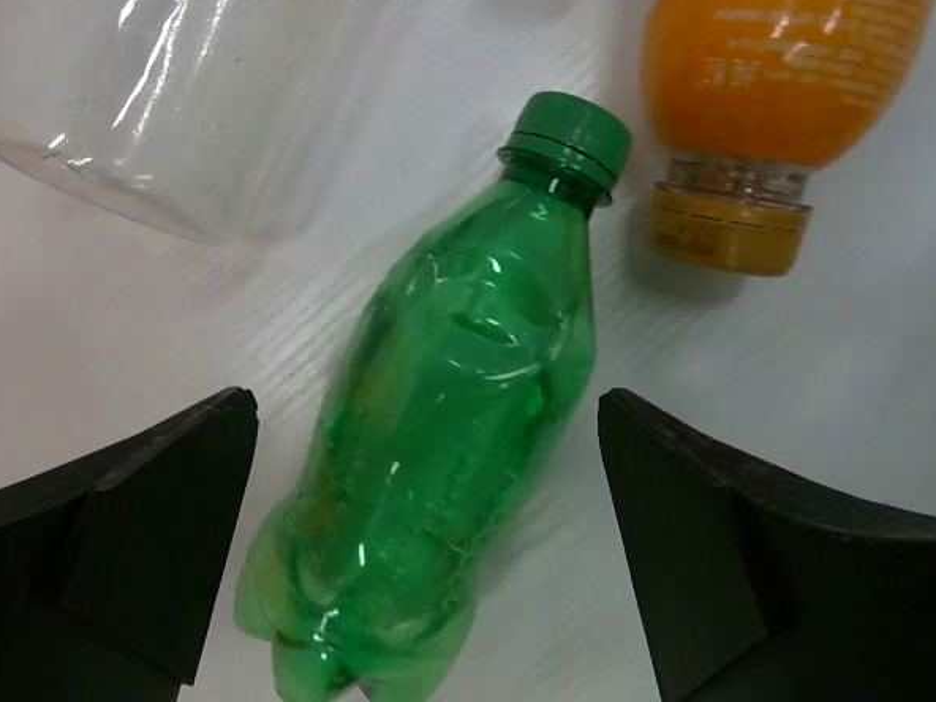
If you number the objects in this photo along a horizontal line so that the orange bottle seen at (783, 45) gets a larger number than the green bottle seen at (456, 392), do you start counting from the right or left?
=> left
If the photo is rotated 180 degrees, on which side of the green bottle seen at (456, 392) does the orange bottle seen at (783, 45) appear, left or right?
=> left
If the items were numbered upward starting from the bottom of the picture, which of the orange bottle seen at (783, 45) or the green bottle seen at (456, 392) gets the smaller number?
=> the green bottle
